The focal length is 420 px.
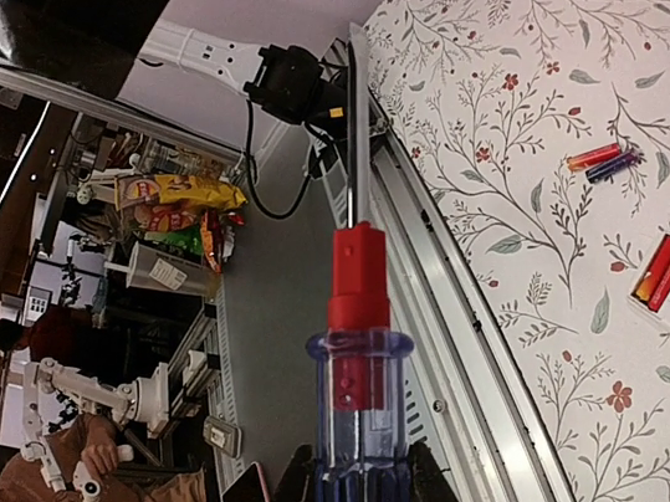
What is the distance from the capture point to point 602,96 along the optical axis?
268 millimetres

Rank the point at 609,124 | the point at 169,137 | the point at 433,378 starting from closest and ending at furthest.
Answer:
the point at 609,124
the point at 433,378
the point at 169,137

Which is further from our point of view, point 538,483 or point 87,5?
point 538,483

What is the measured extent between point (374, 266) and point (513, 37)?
0.375 metres

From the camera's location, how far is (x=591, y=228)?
26.0cm

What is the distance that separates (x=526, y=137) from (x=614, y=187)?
0.096 metres

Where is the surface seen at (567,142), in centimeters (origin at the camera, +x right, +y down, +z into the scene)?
(18.1, -8.5, 29.0)

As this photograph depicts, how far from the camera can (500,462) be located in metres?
0.271

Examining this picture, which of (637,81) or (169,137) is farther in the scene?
(169,137)

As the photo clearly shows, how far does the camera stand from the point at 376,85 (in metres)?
0.540

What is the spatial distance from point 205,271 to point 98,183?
1.434 feet

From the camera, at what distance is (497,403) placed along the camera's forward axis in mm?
289

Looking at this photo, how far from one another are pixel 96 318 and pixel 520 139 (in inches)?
125.45

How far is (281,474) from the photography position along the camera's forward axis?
492 millimetres

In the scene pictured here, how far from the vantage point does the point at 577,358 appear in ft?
0.811

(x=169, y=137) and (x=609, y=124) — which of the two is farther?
(x=169, y=137)

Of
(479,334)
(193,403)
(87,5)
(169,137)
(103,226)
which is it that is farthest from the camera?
(103,226)

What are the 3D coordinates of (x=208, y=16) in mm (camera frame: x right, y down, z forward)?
(-213, -383, 606)

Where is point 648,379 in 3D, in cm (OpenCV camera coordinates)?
(19.0, 8.0, 20.2)

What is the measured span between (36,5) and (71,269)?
12.531 ft

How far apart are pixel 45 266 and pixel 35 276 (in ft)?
0.482

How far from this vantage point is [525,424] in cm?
26.5

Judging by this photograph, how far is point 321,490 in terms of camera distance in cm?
8.0
